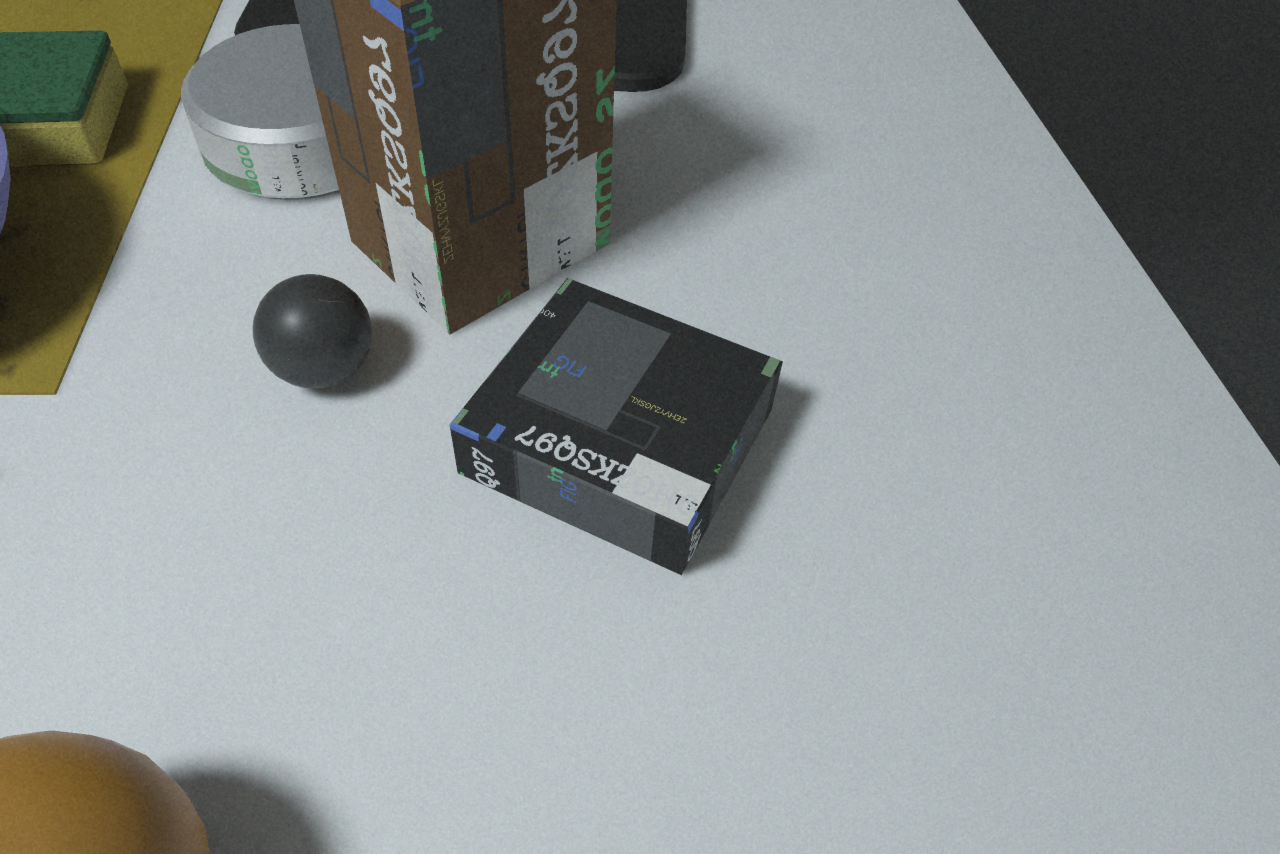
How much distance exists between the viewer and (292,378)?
34.0 cm

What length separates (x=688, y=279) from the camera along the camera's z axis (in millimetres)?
404

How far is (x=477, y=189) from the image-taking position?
340 millimetres

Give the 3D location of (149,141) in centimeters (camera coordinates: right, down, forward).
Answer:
(-21.6, -12.6, 44.0)

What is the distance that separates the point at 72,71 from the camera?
0.422m

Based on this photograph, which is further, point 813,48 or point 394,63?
point 813,48

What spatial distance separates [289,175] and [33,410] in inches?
5.23

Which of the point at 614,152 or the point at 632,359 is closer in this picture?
the point at 632,359

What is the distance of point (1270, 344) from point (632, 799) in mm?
1600

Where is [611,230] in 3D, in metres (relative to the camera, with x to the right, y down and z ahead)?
(-0.012, -0.082, 0.420)

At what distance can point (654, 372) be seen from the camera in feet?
1.098

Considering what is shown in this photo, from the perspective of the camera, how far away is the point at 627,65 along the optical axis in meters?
0.478

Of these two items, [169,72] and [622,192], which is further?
[169,72]

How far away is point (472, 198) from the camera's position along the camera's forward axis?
1.119ft

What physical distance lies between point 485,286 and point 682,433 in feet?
0.347

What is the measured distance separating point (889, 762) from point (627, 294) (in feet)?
0.658

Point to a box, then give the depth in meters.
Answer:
(617, 422), 0.321 meters

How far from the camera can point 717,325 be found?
1.275ft
